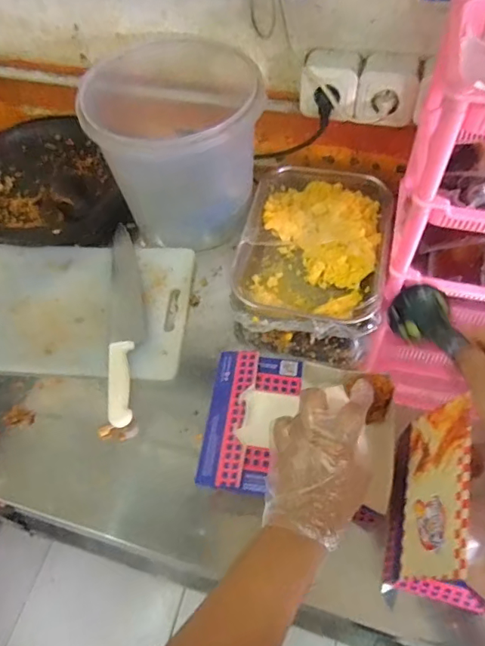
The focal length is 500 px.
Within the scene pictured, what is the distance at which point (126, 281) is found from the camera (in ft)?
2.556

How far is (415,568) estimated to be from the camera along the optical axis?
0.472 m

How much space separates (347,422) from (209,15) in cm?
60.6

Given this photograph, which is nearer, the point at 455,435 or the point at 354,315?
the point at 455,435

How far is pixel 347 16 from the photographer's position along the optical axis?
0.664 m

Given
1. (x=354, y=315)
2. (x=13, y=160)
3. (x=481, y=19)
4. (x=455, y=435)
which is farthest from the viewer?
(x=13, y=160)

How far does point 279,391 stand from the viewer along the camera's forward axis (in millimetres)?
610

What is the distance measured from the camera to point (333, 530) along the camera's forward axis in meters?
0.447

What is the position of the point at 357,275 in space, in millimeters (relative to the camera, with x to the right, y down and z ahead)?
(172, -71, 740)

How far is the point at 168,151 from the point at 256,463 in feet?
1.383

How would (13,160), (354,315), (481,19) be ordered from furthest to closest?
1. (13,160)
2. (354,315)
3. (481,19)

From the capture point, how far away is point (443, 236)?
2.400 ft

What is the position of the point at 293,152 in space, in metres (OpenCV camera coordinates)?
(0.088, -0.296, 0.856)

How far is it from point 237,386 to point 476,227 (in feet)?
1.137

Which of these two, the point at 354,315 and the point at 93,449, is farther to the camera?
the point at 354,315

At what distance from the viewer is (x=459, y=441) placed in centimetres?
48.0

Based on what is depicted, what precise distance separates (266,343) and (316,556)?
340 mm

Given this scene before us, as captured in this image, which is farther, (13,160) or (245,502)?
(13,160)

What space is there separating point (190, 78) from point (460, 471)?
2.197 feet

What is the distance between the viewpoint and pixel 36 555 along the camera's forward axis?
4.197 ft

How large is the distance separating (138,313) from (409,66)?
524mm

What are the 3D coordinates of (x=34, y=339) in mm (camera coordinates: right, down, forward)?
(-308, 24, 732)

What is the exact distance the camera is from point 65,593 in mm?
1259
